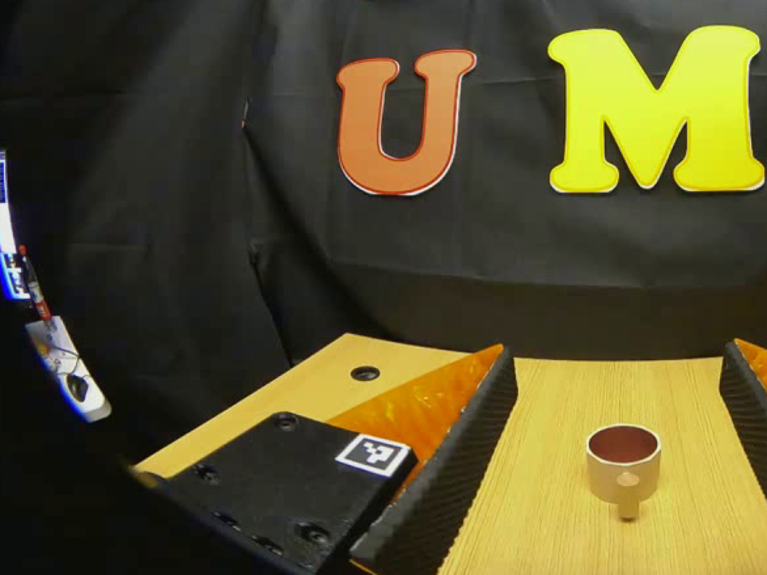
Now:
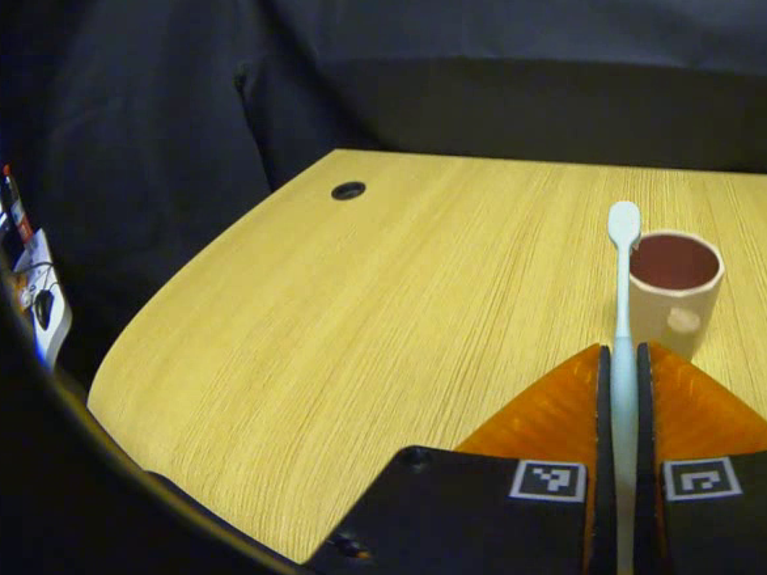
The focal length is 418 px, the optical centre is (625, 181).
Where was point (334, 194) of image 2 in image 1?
[353, 375]
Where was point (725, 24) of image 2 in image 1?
[673, 241]
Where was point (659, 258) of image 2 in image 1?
[612, 442]
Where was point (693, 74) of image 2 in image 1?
[649, 286]
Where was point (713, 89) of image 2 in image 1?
[668, 297]
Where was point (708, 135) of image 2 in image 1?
[668, 334]
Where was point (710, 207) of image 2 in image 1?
[671, 392]
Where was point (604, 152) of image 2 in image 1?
[580, 352]
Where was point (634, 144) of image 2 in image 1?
[605, 345]
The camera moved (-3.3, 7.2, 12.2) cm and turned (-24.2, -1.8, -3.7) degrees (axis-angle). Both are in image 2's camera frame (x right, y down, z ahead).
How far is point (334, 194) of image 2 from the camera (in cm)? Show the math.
In image 1: (353, 375)
Lens distortion: too large to triangulate
Depth by eye: about 47.9 cm
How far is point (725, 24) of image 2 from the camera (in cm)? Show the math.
In image 1: (673, 241)
Lens distortion: too large to triangulate
Depth by eye: about 49.4 cm
